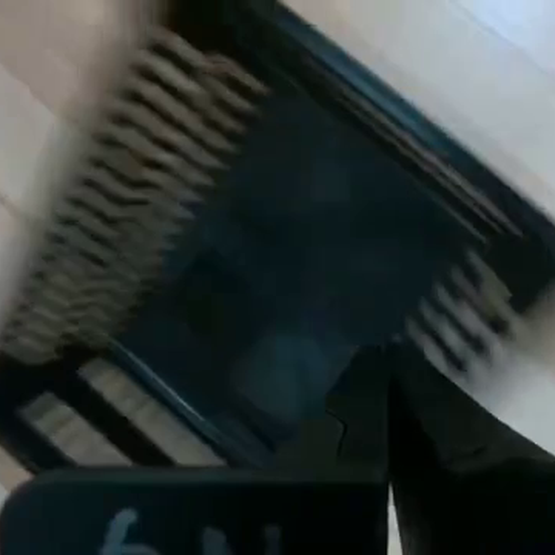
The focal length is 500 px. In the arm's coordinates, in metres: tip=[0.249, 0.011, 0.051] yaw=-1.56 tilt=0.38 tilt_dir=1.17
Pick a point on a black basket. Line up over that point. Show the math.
Black basket: at (353, 232)
Going straight down, the gripper lands at: (427, 303)
Error right in the image ≈ -0.024 m
Error up in the image ≈ 0.022 m
Image right, in the arm's axes = (cos(yaw), sin(yaw)) = (cos(-1.56), sin(-1.56)) = (0.011, -1.000)
Image up, in the arm's axes = (-sin(yaw), cos(yaw)) = (1.000, 0.011)
Move = error right × image right + error up × image up = -0.024 × (0.011, -1.000) + 0.022 × (1.000, 0.011) = (0.022, 0.024) m
New position = tip + move = (0.249, 0.011) + (0.022, 0.024) = (0.271, 0.035) m
Distance to move = √(0.022² + 0.024²) = 0.033 m
Lined up already (within 0.02 m)? 0.033 ≥ 0.02, so no
